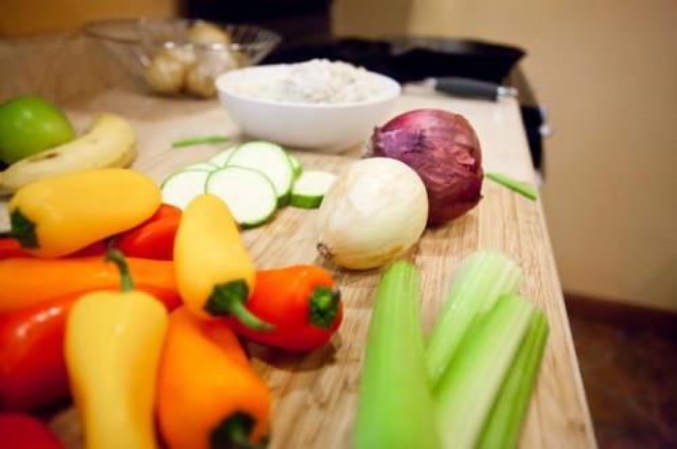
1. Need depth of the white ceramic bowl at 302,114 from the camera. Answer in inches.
~25 inches
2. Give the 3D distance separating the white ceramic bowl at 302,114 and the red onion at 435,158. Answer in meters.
~0.17 meters
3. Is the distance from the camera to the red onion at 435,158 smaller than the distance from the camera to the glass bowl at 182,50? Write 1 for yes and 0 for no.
1
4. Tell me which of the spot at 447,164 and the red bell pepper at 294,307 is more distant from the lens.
the spot at 447,164
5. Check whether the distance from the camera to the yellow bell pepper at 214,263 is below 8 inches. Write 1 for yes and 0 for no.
0
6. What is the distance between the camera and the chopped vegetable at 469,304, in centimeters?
~41 centimeters
